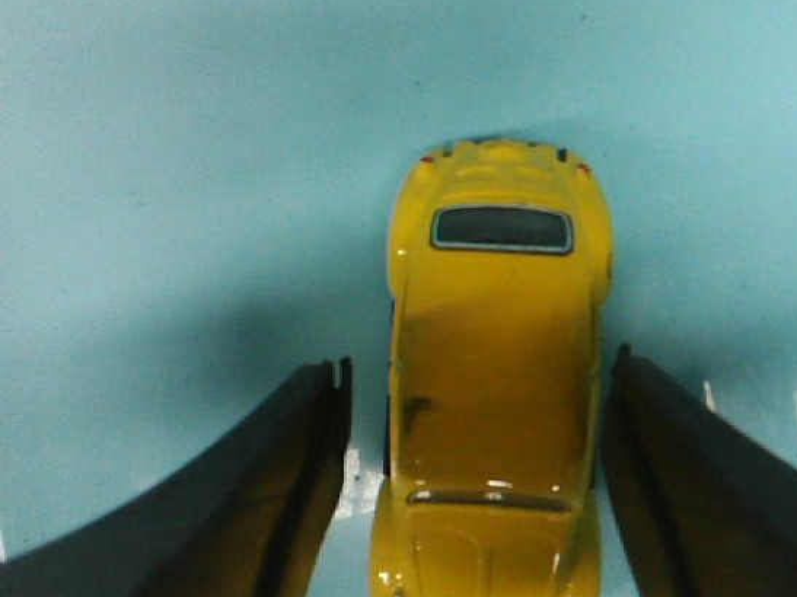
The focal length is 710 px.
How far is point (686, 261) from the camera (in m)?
0.168
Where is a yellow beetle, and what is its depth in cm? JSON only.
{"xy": [487, 522], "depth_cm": 12.4}
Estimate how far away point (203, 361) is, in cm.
17.1
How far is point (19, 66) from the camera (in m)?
0.174
